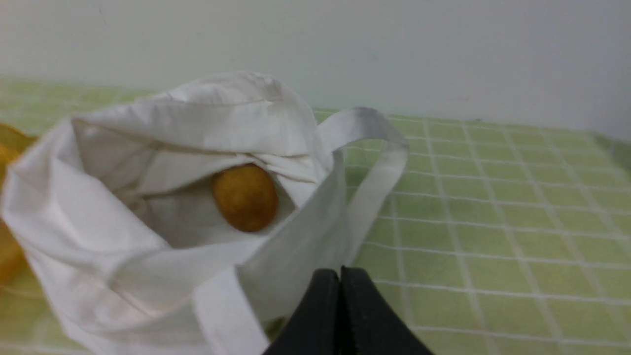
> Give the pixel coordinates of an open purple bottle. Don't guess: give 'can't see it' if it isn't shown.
can't see it
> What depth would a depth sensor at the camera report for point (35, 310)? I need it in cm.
29.2 centimeters.
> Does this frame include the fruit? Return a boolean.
True
